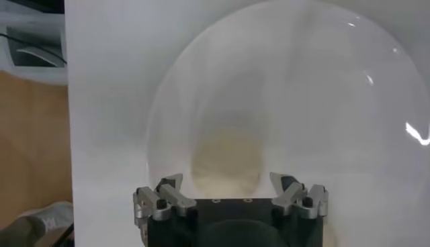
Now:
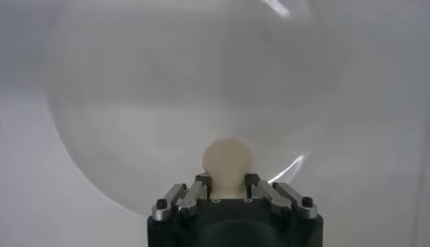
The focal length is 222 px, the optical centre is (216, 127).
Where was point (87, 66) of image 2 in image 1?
[182, 128]
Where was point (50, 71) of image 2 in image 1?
[148, 133]
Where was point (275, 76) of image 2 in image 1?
[370, 137]
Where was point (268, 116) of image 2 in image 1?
[359, 177]
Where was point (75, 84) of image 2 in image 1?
[170, 145]
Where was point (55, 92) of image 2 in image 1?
[151, 153]
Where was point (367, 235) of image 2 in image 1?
out of view
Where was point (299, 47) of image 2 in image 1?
[397, 106]
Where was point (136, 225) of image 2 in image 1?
out of view
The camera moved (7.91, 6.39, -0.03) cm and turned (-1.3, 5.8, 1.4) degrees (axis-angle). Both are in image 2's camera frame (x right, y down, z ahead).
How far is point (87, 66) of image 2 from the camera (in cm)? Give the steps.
Same point in image 1: (182, 128)
Lens distortion: small
Corrected for the turn = (182, 128) rotated by (1.3, -5.8, -1.4) degrees = (159, 124)
Shift in x = 159 - 87 = 72 px
Pixels from centre = 159 - 216 = -57 px
Depth = (focal length * move right - pixels from centre * move ahead) / shift = (222 * 7.91 - (-57) * (-0.03)) / 72 = (1756.02 - 1.71) / 72 = 1754.31 / 72 = 24.4 cm
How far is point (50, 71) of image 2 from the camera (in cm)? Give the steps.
Same point in image 1: (148, 133)
Lens distortion: small
Corrected for the turn = (148, 133) rotated by (1.3, -5.8, -1.4) degrees = (123, 130)
Shift in x = 123 - 50 = 73 px
Pixels from centre = 123 - 216 = -93 px
Depth = (focal length * move right - pixels from centre * move ahead) / shift = (222 * 7.91 - (-93) * (-0.03)) / 73 = (1756.02 - 2.79) / 73 = 1753.23 / 73 = 24.0 cm
